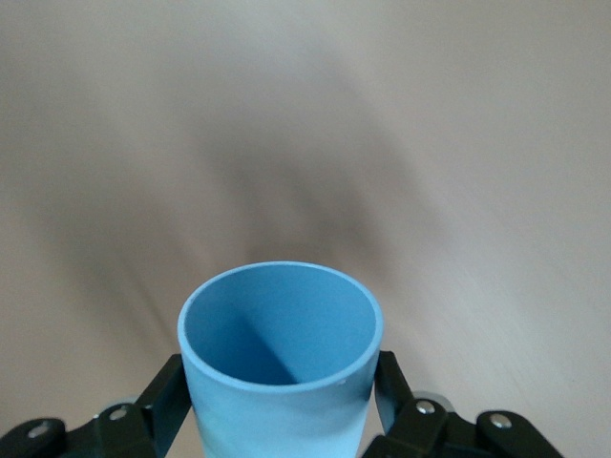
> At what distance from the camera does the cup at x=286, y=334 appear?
The range from the camera to the cup at x=286, y=334 is 178 millimetres.
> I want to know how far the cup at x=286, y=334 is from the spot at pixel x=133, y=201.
distance from the cup at x=286, y=334 to the spot at pixel x=133, y=201 is roughly 158 millimetres
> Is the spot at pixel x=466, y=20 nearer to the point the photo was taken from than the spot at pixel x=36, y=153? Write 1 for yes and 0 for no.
1
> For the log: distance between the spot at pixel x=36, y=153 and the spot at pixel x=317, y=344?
As the crow flies, the spot at pixel x=36, y=153 to the spot at pixel x=317, y=344 is 257 millimetres.
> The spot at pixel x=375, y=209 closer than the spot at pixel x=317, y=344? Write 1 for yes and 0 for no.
0
